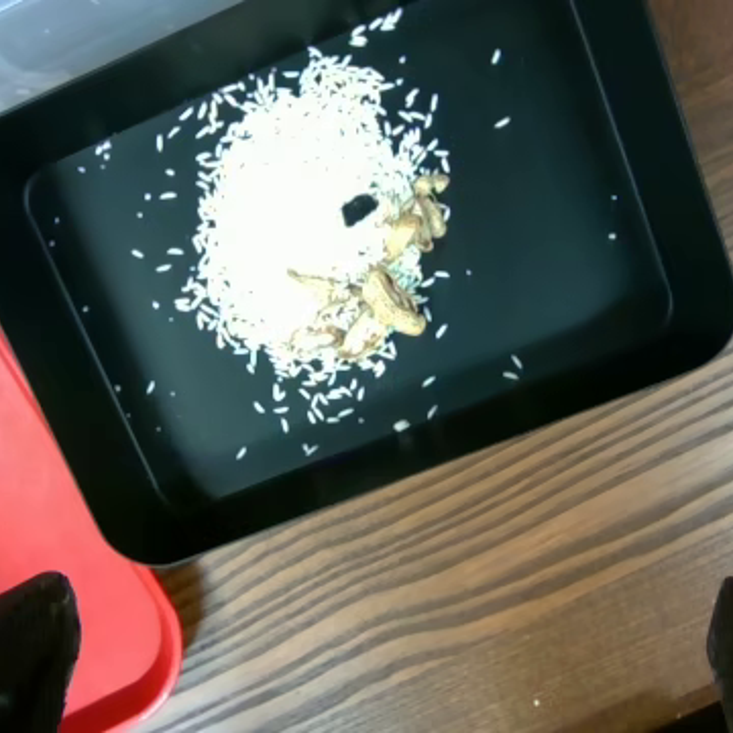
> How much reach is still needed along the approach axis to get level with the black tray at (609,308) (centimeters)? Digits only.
19.9
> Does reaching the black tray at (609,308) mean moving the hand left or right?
right
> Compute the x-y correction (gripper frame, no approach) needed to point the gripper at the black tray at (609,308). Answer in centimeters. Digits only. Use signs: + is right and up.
9.3, -2.5
